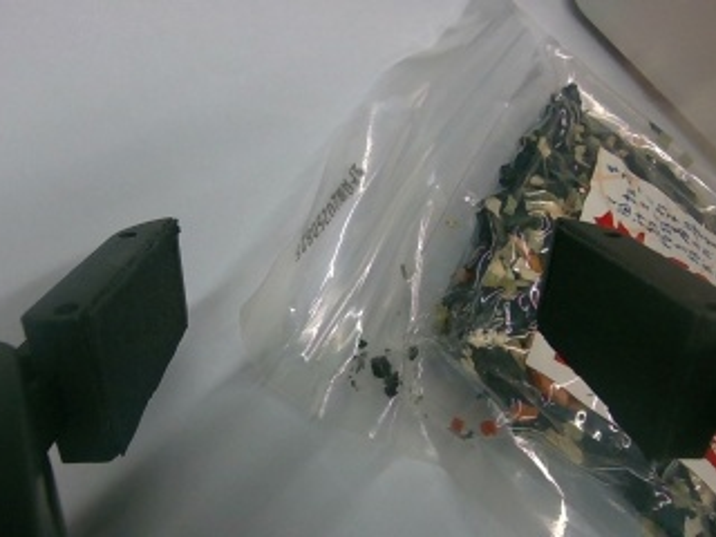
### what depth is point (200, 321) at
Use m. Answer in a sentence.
The camera's distance to point (200, 321) comes out to 0.112m.

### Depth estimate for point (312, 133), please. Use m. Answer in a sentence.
From the viewpoint of this photo, point (312, 133) is 0.148m away.

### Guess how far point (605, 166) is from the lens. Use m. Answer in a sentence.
Point (605, 166) is at a depth of 0.176m.

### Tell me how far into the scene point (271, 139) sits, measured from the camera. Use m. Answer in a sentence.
Point (271, 139) lies at roughly 0.142m from the camera.

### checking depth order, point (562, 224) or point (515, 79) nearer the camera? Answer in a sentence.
Depth-wise, of point (562, 224) and point (515, 79), the nearer is point (562, 224).

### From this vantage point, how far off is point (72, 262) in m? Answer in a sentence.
The picture puts point (72, 262) at a depth of 0.106m.

